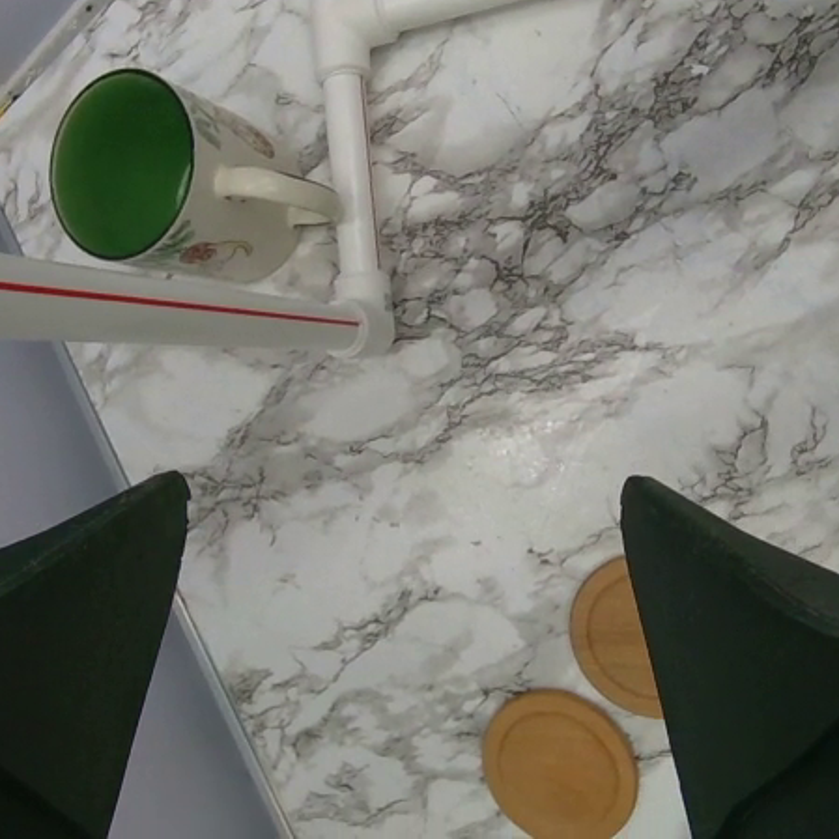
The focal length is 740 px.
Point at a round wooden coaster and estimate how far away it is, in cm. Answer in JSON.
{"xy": [561, 765], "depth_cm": 41.8}
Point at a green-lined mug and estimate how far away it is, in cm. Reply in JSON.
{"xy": [191, 176], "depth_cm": 37.4}
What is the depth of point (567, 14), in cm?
40.7
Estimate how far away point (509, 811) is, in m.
0.430
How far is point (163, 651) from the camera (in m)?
0.532
